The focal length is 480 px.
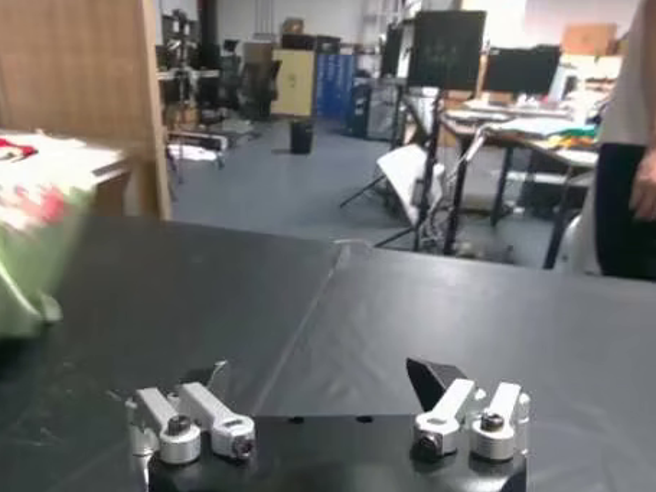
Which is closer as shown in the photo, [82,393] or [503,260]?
[82,393]

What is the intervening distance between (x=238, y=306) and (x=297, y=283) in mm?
85

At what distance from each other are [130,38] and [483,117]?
5.878ft

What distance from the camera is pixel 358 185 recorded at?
417.7 centimetres

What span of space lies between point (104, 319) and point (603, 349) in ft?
1.60

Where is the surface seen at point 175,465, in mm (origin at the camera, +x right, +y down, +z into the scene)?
(-48, 68, 143)

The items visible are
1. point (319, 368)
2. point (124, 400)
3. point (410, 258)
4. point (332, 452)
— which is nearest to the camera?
point (332, 452)

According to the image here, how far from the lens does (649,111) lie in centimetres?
88.1

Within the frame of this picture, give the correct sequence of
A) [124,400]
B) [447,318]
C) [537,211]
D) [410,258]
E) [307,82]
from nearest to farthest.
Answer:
1. [124,400]
2. [447,318]
3. [410,258]
4. [537,211]
5. [307,82]

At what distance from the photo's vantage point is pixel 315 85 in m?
7.25

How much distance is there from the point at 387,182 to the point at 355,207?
0.41m

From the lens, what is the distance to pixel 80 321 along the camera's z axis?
44.8 cm

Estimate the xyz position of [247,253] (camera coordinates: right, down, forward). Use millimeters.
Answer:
(-108, 10, 625)

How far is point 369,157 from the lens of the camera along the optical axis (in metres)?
5.32

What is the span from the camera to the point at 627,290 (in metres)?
0.60

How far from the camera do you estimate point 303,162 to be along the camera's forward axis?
4.88 meters

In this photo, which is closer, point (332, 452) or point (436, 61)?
point (332, 452)

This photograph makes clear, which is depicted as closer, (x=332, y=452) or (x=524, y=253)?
(x=332, y=452)

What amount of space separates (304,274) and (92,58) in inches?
50.36

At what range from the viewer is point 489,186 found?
3.97 metres

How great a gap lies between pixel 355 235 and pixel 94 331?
2.62m

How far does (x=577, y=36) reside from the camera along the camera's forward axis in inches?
238.86

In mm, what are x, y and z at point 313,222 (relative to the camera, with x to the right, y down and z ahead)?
(-102, -153, 3201)
